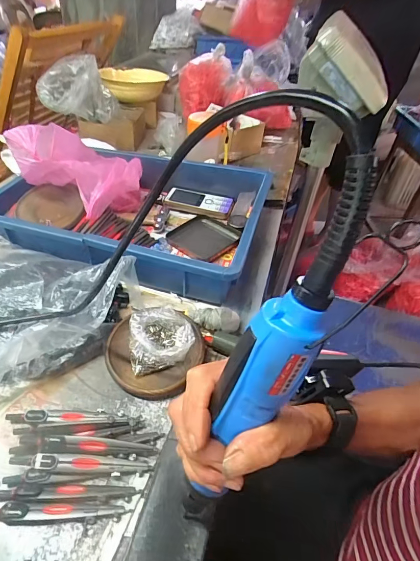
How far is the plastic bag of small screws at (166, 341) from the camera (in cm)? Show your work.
Edges: (159, 307), (159, 370)
Actual size parallel to the image plane ≈ 7.7 cm
Size in the image = 370 - 307 = 63 px
Focal length ≈ 350 px
Distance from the camera = focal length × actual size / size in the image = 350 × 7.7 / 63 = 42.8 cm
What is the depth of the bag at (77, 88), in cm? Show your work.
Edges: (38, 98), (116, 98)
Actual size parallel to the image plane ≈ 18.8 cm
Size in the image = 116 - 38 = 78 px
Distance from the camera = focal length × actual size / size in the image = 350 × 18.8 / 78 = 84.4 cm
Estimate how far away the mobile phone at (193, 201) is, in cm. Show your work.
Edges: (163, 196), (231, 210)
Actual size parallel to the image plane ≈ 13.0 cm
Size in the image = √((231 - 163)² + (210 - 196)²) = 69 px
Distance from the camera = focal length × actual size / size in the image = 350 × 13.0 / 69 = 65.9 cm
